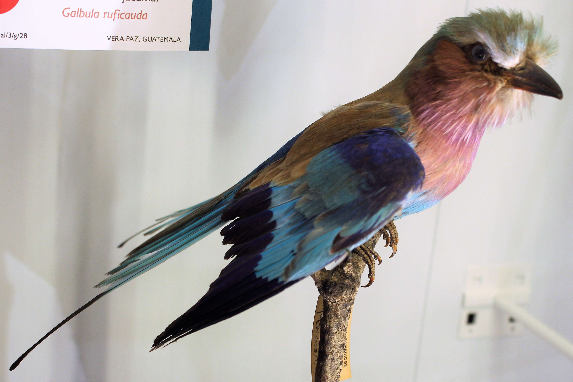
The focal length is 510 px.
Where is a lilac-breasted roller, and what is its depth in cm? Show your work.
Location: (355, 169)
Edge pixels: (14, 366), (548, 37)
Size in pixels = sqrt((548 - 14)**2 + (366 - 37)**2) = 627 px
Actual size ~ 34.0 cm
Depth = focal length * actual size / size in pixels = 510 * 34.0 / 627 = 27.7 cm
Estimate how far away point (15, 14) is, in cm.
37.6
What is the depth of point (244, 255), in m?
0.266
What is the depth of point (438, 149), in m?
0.286
